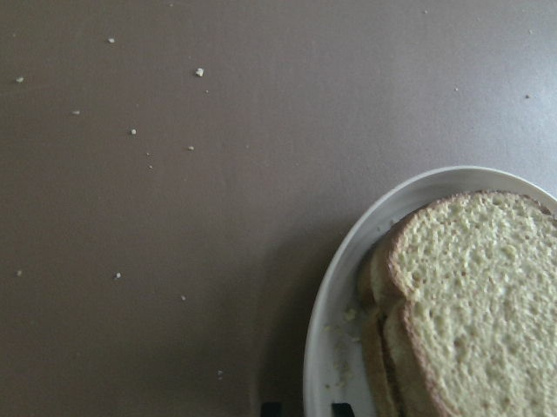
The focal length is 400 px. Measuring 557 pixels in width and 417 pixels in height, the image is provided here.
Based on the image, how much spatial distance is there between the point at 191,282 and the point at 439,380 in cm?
10.3

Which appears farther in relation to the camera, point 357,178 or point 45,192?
point 357,178

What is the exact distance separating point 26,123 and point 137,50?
58mm

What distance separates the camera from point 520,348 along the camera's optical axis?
0.513ft

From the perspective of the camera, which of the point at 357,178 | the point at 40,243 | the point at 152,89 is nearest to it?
the point at 40,243

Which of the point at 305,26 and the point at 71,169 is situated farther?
the point at 305,26

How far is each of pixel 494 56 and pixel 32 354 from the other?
30.7 centimetres

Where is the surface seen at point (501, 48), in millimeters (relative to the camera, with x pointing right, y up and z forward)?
(152, 111, 275)

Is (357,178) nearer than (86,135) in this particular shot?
No

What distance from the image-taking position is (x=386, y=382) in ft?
0.53

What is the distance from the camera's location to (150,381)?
159mm

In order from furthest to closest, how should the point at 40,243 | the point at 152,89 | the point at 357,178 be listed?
the point at 357,178 → the point at 152,89 → the point at 40,243

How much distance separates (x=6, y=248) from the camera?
152mm

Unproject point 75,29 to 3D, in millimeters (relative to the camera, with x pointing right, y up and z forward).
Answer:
(-90, 80, 179)

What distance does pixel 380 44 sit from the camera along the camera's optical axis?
0.24 m

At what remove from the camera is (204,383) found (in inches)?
6.50

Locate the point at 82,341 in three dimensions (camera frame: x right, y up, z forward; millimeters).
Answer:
(-75, -50, 154)

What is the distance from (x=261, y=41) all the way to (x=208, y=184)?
0.275 ft

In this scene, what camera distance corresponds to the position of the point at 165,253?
0.17 meters

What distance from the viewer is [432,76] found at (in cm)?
24.6

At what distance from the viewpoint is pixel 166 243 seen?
172 mm

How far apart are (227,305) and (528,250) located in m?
0.13

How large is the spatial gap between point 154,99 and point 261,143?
5.3cm
